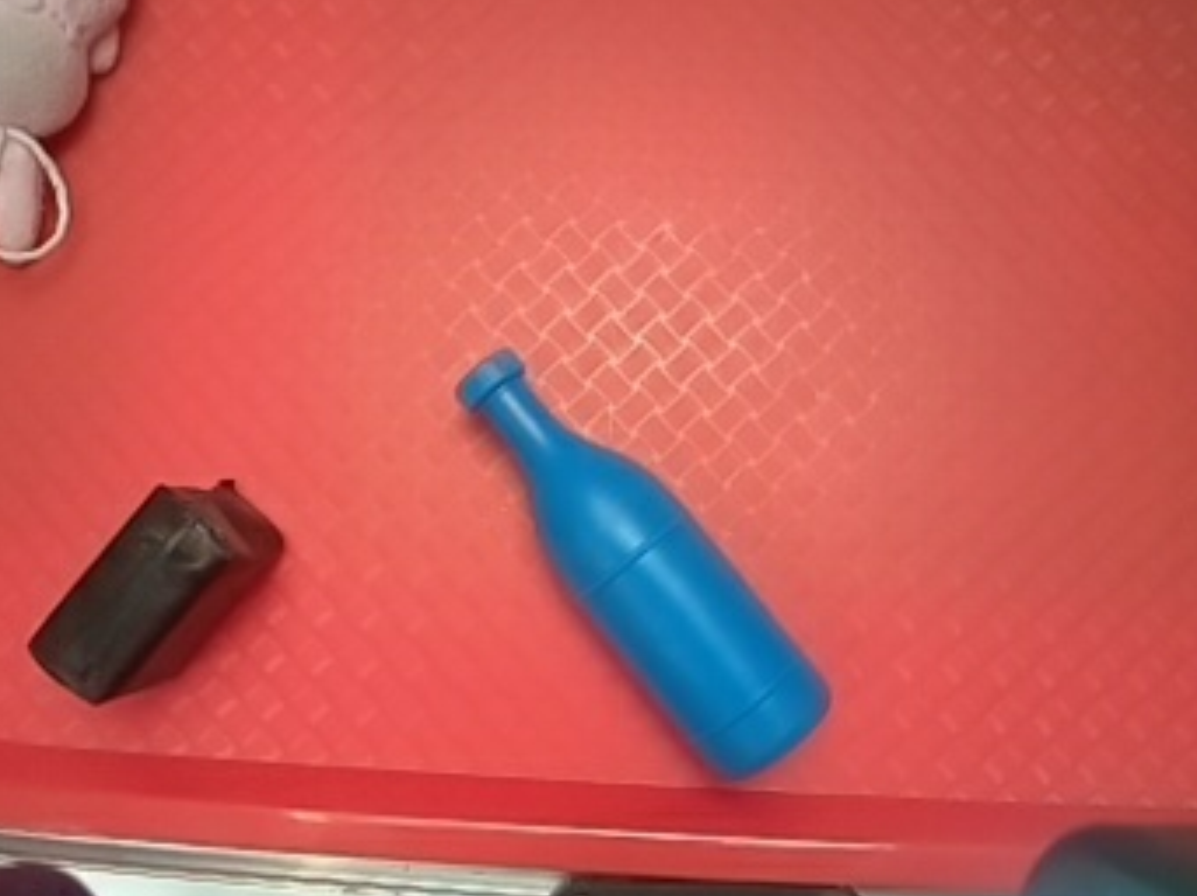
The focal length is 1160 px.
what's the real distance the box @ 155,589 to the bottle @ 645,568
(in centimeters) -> ~11.0 cm
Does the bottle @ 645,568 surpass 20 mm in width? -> yes
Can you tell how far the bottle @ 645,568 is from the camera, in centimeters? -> ~26.8 cm
